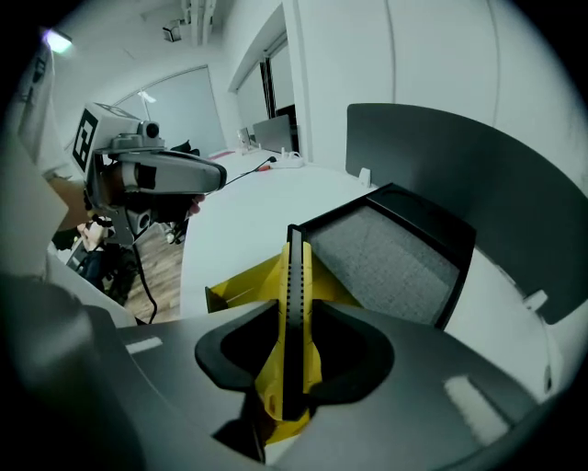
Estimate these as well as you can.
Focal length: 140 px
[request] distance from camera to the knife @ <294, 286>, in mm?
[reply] 120 millimeters
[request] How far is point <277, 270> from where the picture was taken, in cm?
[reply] 21.4 centimeters
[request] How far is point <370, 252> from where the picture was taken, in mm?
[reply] 169 millimeters
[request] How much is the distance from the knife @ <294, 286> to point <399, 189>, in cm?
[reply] 28.6 centimeters
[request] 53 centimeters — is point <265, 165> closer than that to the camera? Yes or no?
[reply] No
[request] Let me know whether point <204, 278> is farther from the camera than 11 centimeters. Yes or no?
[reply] Yes
